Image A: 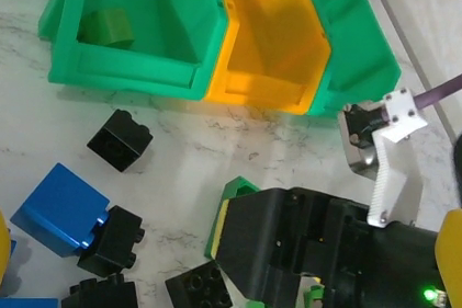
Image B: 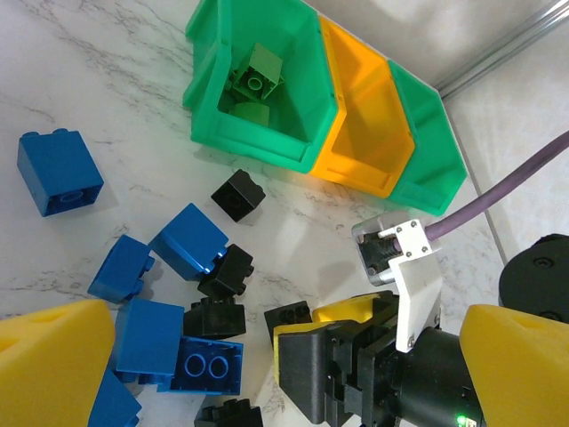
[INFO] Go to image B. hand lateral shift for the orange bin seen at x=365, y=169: 8.1 cm to the right
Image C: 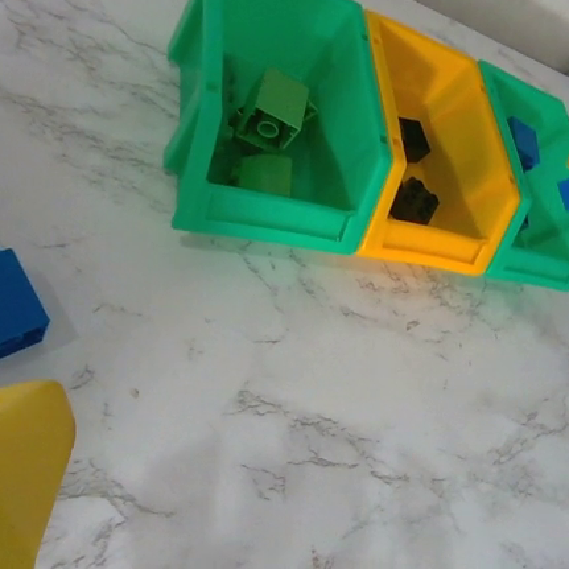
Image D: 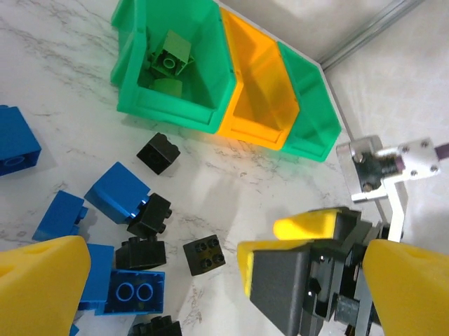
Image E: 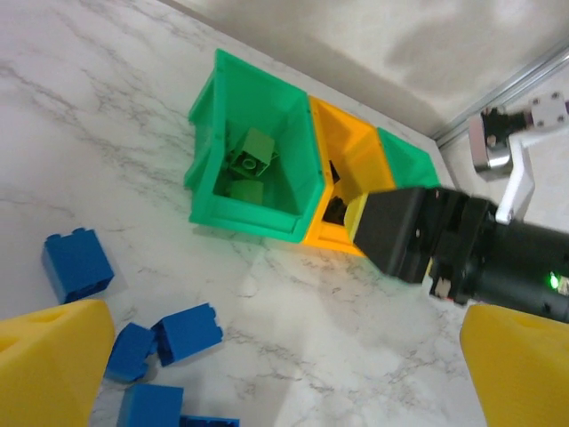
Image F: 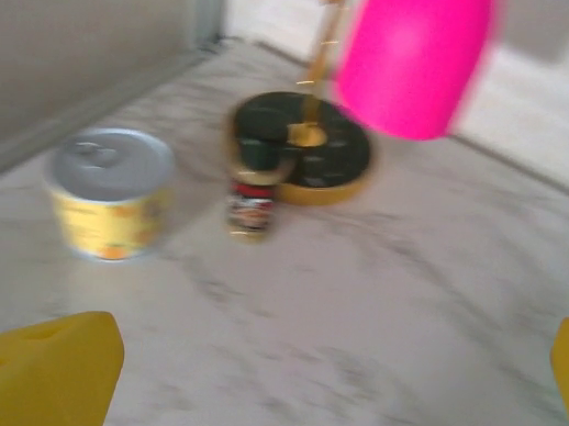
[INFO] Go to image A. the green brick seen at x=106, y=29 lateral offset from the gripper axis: 8.9 cm to the left
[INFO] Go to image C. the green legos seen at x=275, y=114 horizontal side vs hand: Left
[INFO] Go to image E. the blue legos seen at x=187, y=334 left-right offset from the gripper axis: 7.2 cm to the left
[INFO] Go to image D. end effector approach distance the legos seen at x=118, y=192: 11.7 cm
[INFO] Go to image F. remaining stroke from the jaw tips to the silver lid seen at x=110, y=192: 17.2 cm
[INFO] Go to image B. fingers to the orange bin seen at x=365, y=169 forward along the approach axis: 27.9 cm
